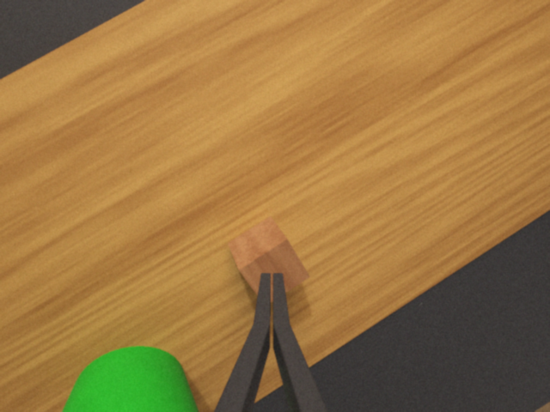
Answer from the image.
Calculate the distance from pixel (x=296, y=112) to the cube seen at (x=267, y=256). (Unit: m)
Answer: 0.076
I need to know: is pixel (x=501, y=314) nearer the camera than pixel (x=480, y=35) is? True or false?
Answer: False
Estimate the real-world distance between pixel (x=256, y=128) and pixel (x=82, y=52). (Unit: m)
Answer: 0.083
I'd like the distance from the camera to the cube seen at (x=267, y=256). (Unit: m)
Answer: 0.186
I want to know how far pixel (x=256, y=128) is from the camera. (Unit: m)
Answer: 0.189
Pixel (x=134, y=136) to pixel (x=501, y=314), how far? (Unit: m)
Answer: 0.332
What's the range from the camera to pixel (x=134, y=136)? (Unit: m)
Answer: 0.172
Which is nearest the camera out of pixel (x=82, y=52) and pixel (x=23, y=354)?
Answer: pixel (x=82, y=52)
